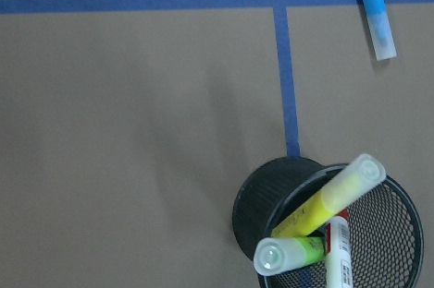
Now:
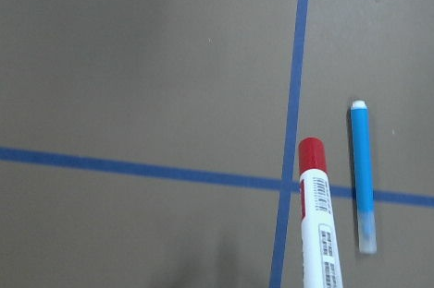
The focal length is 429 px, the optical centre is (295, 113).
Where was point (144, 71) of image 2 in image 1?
out of view
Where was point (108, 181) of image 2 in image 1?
[51, 23]
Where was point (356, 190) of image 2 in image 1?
out of view
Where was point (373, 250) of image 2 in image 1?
[392, 54]
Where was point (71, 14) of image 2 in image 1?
out of view
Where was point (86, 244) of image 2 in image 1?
[45, 106]
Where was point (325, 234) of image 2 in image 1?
moved
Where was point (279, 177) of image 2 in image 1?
out of view
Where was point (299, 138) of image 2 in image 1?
out of view
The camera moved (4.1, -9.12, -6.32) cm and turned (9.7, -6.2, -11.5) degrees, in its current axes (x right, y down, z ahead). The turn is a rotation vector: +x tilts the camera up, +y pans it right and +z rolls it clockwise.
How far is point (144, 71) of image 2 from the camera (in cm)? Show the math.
Same point in image 1: out of view, so can't triangulate
Depth ~ 36.9 cm
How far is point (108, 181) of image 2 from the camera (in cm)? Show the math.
Same point in image 1: (51, 23)
Lens distortion: small
Corrected for the turn = (51, 23) rotated by (-9.7, 6.2, 11.5) degrees = (128, 61)
Parallax in y = 61 - 181 = -120 px
Pixels from centre = 61 - 113 = -52 px
Depth = (focal length * move down - pixels from centre * move ahead) / parallax = (429 * (-9.12) - (-52) * (-6.32)) / (-120) = (-3912.48 - 328.64) / (-120) = -4241.12 / (-120) = 35.3 cm
